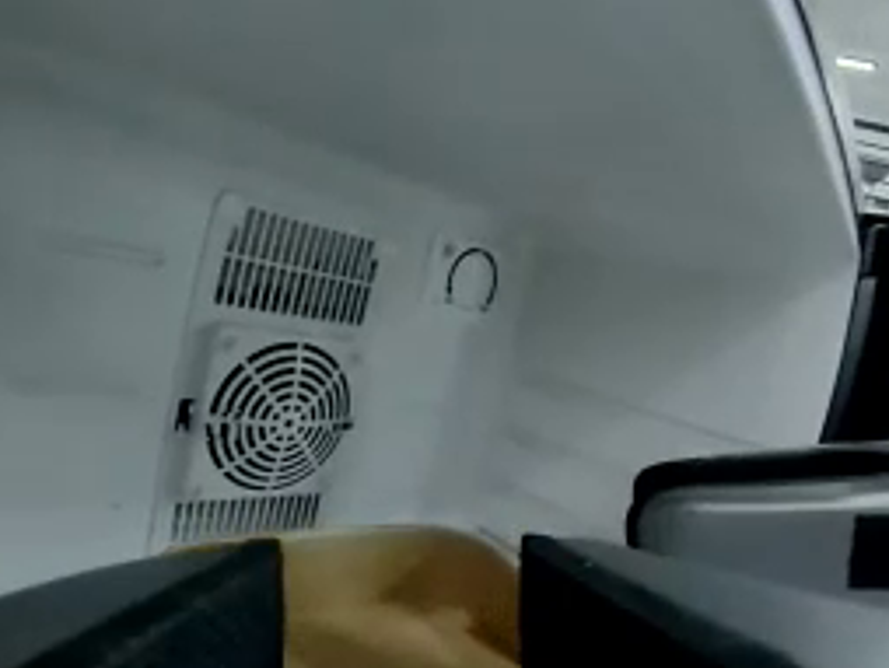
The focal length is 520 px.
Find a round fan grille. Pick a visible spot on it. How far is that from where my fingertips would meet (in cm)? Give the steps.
Where the fingertips would meet: pixel (437, 525), depth ≈ 11.0 cm
Round fan grille: pixel (274, 424), depth ≈ 25.2 cm
Ahead = object depth − fingertip depth = 25.2 − 11.0 = 14.2 cm
Right of the fingertips ≈ -7.1 cm
Down from the fingertips ≈ 1.7 cm
Distance = √(ahead² + right² + down²) = √(14.2² + (-7.1)² + 1.7²) = 16.0 cm
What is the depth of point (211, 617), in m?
0.071
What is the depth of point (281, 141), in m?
0.239
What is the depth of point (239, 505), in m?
0.257
